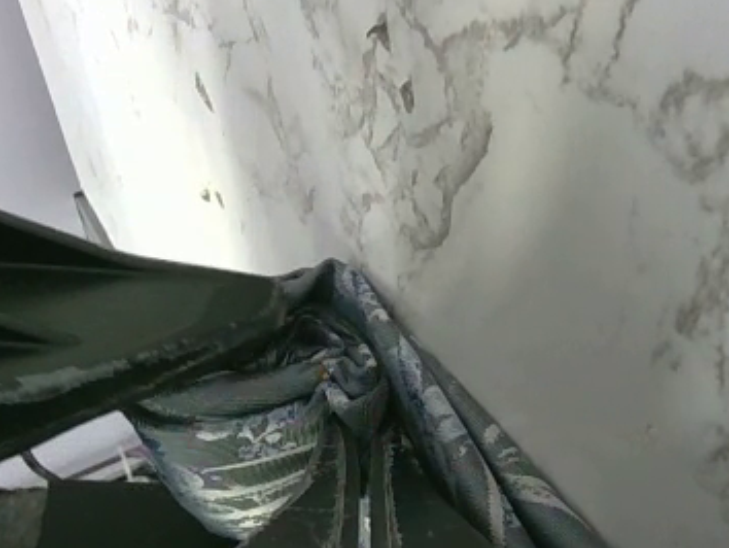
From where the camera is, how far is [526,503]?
0.11m

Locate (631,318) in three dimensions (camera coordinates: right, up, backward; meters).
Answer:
(0.028, -0.005, -0.084)

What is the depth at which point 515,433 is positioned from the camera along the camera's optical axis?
0.379 ft

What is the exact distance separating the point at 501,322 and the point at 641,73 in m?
0.04

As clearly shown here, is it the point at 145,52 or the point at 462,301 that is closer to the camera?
the point at 462,301

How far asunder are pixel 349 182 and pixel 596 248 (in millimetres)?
62

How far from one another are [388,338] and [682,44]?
79 mm

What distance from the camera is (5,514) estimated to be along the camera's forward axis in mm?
180

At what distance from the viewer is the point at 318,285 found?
0.15m

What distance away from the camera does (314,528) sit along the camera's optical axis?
92 mm

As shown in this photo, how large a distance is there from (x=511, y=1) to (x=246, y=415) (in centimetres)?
8.4

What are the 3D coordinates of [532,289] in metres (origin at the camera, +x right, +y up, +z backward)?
(0.021, -0.002, -0.099)

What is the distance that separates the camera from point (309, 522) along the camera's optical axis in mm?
95

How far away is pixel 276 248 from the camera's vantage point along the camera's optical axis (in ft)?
0.63

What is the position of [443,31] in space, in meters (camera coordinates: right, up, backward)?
(0.009, 0.029, -0.097)

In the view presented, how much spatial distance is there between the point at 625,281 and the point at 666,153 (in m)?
0.02

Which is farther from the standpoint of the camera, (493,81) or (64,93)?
(64,93)

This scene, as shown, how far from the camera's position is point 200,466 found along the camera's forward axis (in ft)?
0.48

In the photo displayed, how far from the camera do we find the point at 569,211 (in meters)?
0.09

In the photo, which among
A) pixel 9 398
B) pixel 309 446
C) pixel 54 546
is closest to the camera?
pixel 9 398

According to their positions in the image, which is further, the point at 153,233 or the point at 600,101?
the point at 153,233

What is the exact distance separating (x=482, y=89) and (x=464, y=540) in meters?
0.05

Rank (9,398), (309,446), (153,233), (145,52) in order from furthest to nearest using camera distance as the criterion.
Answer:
(153,233) → (145,52) → (309,446) → (9,398)
